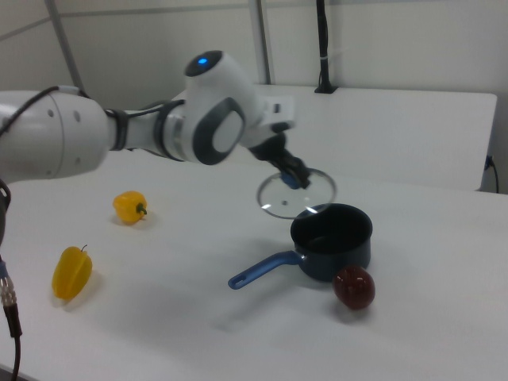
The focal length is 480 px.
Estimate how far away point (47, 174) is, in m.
0.582
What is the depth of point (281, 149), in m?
0.896
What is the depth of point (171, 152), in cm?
79.2
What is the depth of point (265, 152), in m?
0.886
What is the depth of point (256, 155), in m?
0.900
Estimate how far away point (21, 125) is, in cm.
53.6
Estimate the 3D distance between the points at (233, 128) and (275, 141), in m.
0.133
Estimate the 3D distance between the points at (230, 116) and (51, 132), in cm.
28.5
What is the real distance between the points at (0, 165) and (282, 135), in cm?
50.0
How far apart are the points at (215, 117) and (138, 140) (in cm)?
14.3
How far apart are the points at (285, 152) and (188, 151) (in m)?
0.221
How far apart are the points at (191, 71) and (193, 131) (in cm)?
9.7
